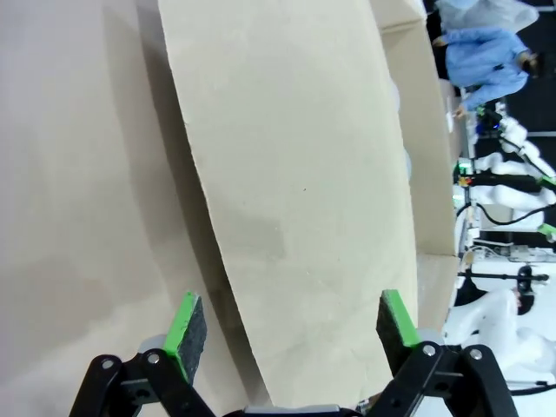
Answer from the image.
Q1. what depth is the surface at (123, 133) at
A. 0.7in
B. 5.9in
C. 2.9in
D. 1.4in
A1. B

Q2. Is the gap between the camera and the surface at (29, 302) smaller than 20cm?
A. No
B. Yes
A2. B

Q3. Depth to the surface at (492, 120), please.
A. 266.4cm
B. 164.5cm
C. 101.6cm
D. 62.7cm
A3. B

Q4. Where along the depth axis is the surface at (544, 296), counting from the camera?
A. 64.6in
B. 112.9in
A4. B

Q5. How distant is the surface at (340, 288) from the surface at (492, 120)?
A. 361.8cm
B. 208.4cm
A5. B

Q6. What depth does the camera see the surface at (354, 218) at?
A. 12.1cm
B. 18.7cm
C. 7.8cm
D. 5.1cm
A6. B

